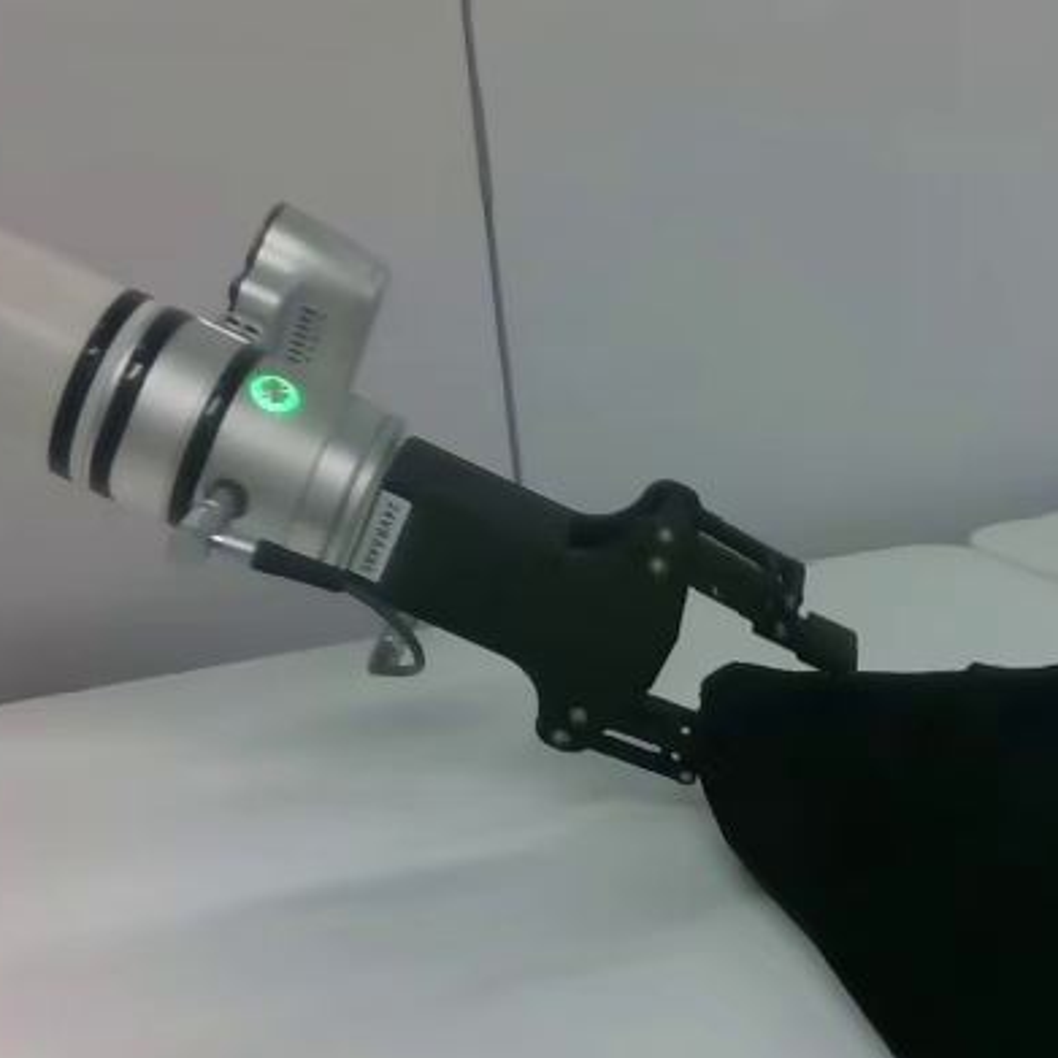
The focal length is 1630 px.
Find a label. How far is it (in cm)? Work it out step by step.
Position in the image: (391, 512)
Edges: (364, 578), (397, 495)
Size in pixels = sqrt((397 - 364)**2 + (578 - 495)**2) = 89 px
Actual size ~ 2.6 cm
Depth = focal length * actual size / size in pixels = 1630 * 2.6 / 89 = 47.6 cm
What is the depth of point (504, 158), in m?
0.75
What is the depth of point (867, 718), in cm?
52.8
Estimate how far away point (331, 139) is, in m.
0.73
